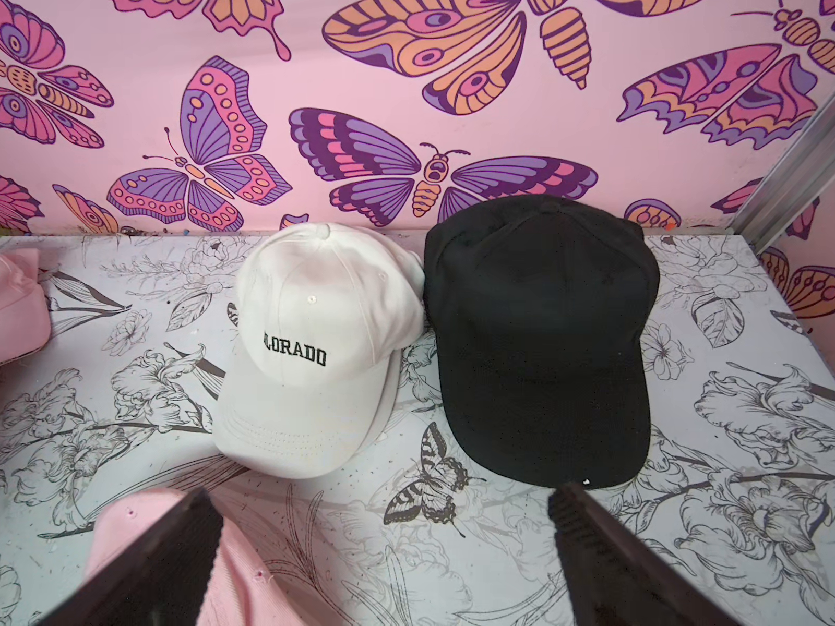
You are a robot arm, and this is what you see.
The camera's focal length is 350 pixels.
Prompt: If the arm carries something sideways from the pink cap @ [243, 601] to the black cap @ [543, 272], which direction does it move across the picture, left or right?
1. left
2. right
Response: 2.

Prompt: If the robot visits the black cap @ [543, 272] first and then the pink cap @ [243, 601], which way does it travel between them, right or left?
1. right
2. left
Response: 2.

